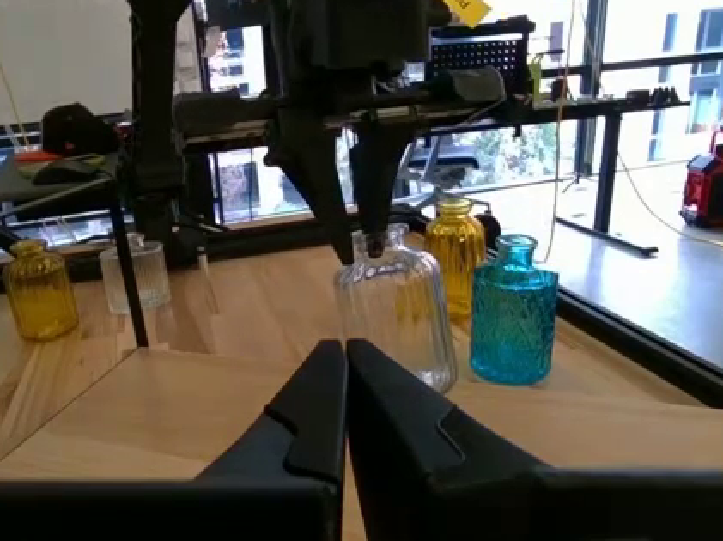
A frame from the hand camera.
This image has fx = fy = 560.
Do you know how wide the small vase at 35,275 is?
5.9 centimetres
Length of the small vase at 35,275?
10.2 centimetres
Find the distance between the amber vase at 455,230 and the camera.
53.0 centimetres
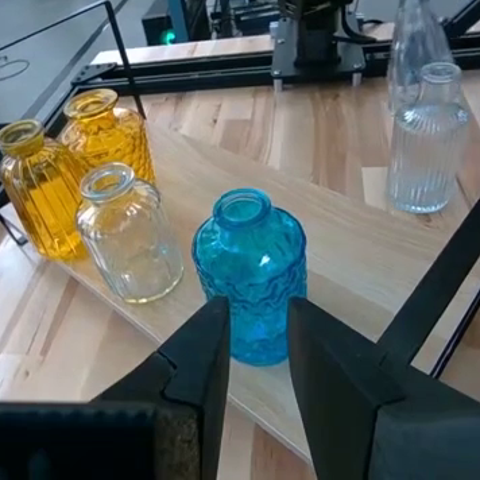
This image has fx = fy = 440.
Do you know how wide the amber vase at 39,169 is?
5.9 centimetres
Length of the amber vase at 39,169?
11.6 centimetres
Find the distance between the amber vase at 39,169 and the camera.
32.5 centimetres
